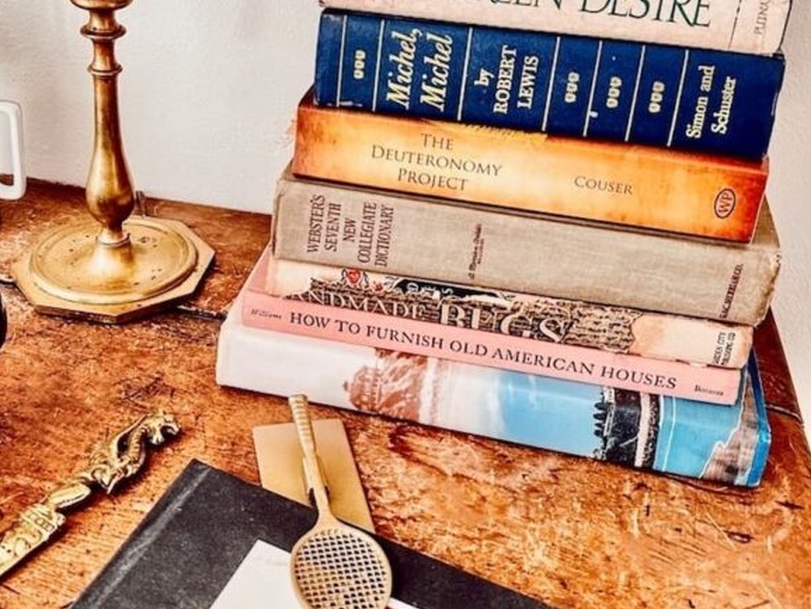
Depth to the spot at (484,355), please.
1: 0.744 meters
2: 1.206 meters
=> 1
What's the camera depth reading for the spot at (268,298)?
1: 0.768 meters
2: 0.357 meters
=> 1
depth of the light blue book located at (510,403)
1: 0.738 meters
2: 0.476 meters
=> 1
Guess how far the spot at (410,97) is from the lens.
1: 0.731 meters
2: 0.465 meters
=> 1
How far is the spot at (303,326) from me, looking through this camera?
1: 0.767 meters
2: 0.425 meters
=> 1
